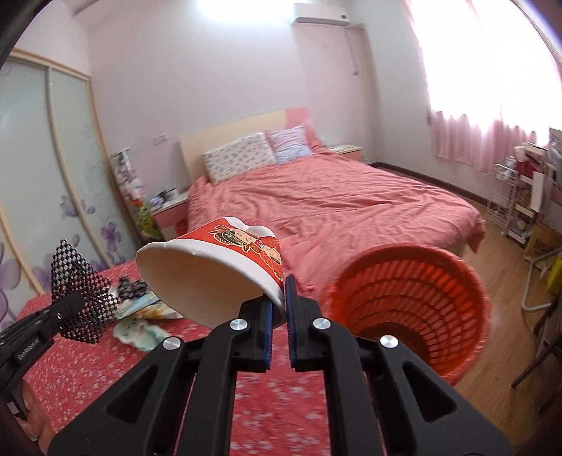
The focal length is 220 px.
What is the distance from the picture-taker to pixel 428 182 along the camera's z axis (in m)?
2.099

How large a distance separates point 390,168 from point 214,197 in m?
2.347

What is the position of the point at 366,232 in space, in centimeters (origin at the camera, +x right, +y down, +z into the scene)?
(33.5, 1.0, 80.3)

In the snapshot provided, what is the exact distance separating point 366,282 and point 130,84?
2.595 meters

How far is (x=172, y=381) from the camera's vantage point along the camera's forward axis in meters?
0.047

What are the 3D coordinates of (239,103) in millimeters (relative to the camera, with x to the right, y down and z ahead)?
(-435, -1323, 1977)

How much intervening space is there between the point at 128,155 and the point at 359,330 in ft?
8.044

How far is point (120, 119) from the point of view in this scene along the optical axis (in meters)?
1.584

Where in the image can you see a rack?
[519,196]

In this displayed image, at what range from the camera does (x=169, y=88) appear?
1656 millimetres

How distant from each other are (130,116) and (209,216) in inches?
62.47

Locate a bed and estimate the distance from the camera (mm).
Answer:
[334,200], 1145 mm

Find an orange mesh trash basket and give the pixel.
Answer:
(415,294)

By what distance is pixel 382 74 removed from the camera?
2009 millimetres

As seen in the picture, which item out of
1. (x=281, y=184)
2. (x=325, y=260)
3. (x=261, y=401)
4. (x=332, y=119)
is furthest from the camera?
(x=332, y=119)

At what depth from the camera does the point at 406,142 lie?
2.211m

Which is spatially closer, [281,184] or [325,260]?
[325,260]

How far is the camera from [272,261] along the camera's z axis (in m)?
0.118

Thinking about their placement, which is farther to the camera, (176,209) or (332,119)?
(332,119)

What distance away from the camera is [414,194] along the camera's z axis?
3.231ft
